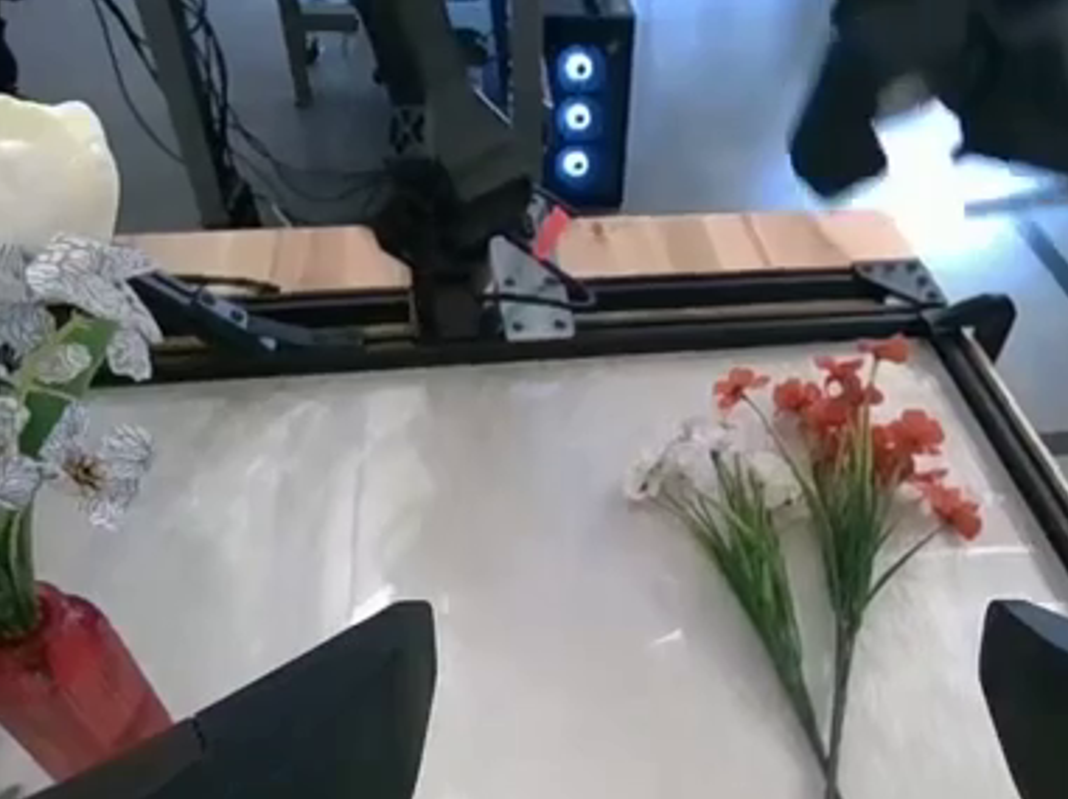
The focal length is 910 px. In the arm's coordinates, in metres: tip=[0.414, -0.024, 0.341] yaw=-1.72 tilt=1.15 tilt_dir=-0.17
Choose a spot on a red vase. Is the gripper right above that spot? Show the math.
Red vase: pixel (35, 685)
Going straight down, the gripper lands: below the image
Gap right in the image ≈ -0.233 m
Gap up in the image ≈ 0.128 m
Image right, in the arm's axes = (cos(yaw), sin(yaw)) = (cos(-1.72), sin(-1.72)) = (-0.149, -0.989)
Image up, in the arm's axes = (-sin(yaw), cos(yaw)) = (0.989, -0.149)
Move = gap right × image right + gap up × image up = -0.233 × (-0.149, -0.989) + 0.128 × (0.989, -0.149) = (0.161, 0.211) m
Target = tip + move = (0.414, -0.024) + (0.161, 0.211) = (0.575, 0.187) m
Length of the move = √(0.161² + 0.211²) = 0.265 m
Lined up (within 0.02 m)? 0.265 ≥ 0.02, so no
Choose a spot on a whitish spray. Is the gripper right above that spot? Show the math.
Whitish spray: pixel (747, 567)
Going straight down, the gripper lands: below the image
Gap right in the image ≈ 0.068 m
Gap up in the image ≈ 0.281 m
Image right, in the arm's axes = (cos(yaw), sin(yaw)) = (cos(-1.72), sin(-1.72)) = (-0.149, -0.989)
Image up, in the arm's axes = (-sin(yaw), cos(yaw)) = (0.989, -0.149)
Move = gap right × image right + gap up × image up = 0.068 × (-0.149, -0.989) + 0.281 × (0.989, -0.149) = (0.268, -0.109) m
Target = tip + move = (0.414, -0.024) + (0.268, -0.109) = (0.682, -0.133) m
Length of the move = √(0.268² + (-0.109)²) = 0.289 m
Lined up (within 0.02 m)? 0.289 ≥ 0.02, so no
